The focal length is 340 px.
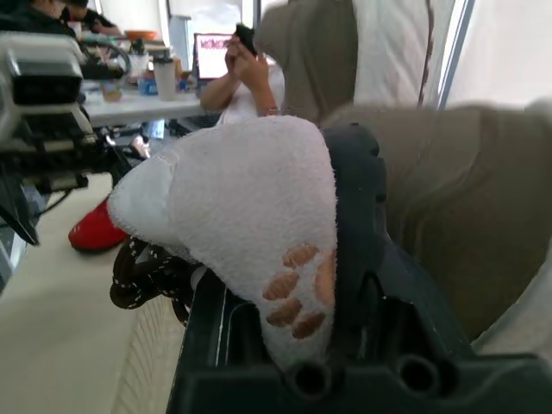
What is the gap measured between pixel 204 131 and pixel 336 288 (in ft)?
0.135

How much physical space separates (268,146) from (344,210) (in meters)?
0.020

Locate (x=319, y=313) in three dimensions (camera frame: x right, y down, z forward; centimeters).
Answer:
(0.8, 1.9, 6.1)

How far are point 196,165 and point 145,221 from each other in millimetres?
16

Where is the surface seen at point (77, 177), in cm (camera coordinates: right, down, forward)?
(-13.5, -2.0, 22.8)

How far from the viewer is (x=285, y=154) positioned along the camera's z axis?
0.060 m

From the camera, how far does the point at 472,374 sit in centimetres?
4.9

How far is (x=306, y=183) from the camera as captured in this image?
0.059 m

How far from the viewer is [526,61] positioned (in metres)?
0.789

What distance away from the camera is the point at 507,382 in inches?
1.87

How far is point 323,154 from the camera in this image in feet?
0.204

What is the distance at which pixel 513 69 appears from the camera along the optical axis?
81.3cm

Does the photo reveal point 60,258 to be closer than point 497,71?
Yes

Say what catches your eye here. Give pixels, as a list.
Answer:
- person (245, 74)

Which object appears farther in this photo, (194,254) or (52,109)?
(52,109)

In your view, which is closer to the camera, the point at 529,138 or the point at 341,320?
the point at 341,320

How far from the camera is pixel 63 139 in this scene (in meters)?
0.216

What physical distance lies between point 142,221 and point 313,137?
3.8cm
